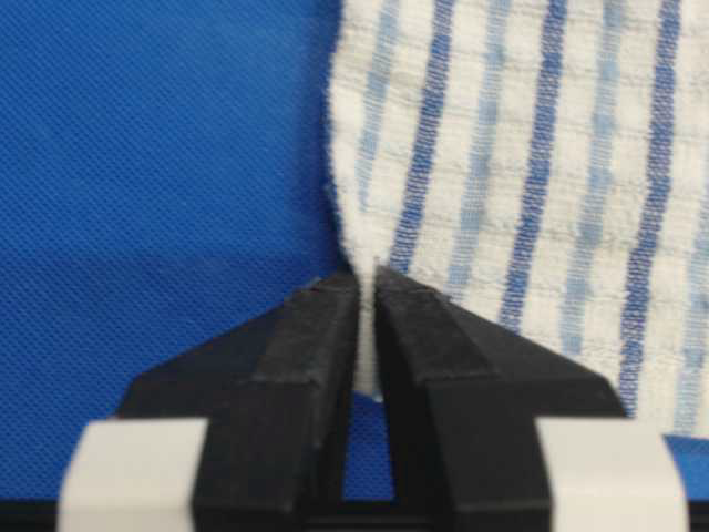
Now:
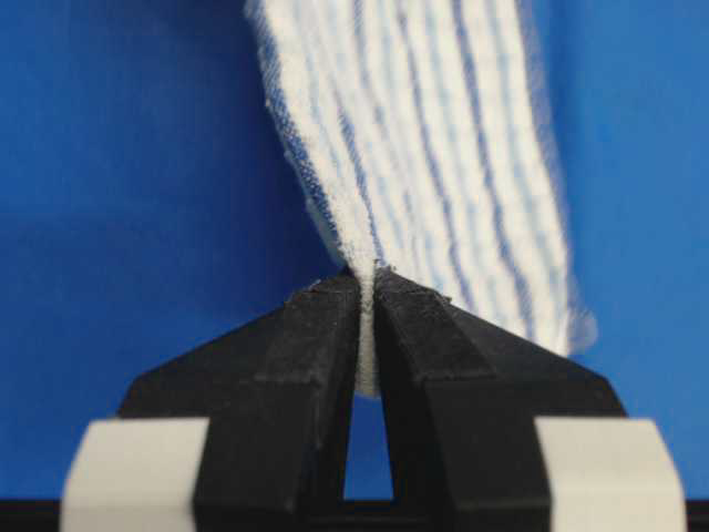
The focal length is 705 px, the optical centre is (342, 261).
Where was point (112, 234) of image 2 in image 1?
[40, 225]
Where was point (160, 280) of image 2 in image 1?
[115, 296]
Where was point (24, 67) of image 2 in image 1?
out of view
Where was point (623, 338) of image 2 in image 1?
out of view
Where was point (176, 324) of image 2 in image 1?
[141, 362]
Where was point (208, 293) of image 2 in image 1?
[189, 315]
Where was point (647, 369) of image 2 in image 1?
out of view
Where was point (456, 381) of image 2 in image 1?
on the gripper
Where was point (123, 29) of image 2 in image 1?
out of view
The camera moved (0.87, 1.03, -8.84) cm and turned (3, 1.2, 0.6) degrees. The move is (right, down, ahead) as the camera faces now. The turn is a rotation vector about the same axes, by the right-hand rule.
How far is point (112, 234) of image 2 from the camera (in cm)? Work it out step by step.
In image 1: (40, 225)
Lens distortion: small
Corrected for the turn = (40, 225) rotated by (-3, -1.2, -0.6) degrees = (23, 265)
Disparity in x = 23 - 112 = -89 px
Pixels from centre = 23 - 342 = -319 px
Depth = (focal length · move right - pixels from centre · move ahead) / disparity = (705 · 0.87 - (-319) · (-8.84)) / (-89) = (613.35 - 2819.96) / (-89) = -2206.61 / (-89) = 24.8 cm
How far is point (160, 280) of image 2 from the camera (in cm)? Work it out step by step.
In image 1: (115, 296)
Lens distortion: small
Corrected for the turn = (115, 296) rotated by (-3, -1.2, -0.6) degrees = (98, 336)
Disparity in x = 98 - 160 = -62 px
Pixels from centre = 98 - 342 = -244 px
Depth = (focal length · move right - pixels from centre · move ahead) / disparity = (705 · 0.87 - (-244) · (-8.84)) / (-62) = (613.35 - 2156.96) / (-62) = -1543.61 / (-62) = 24.9 cm
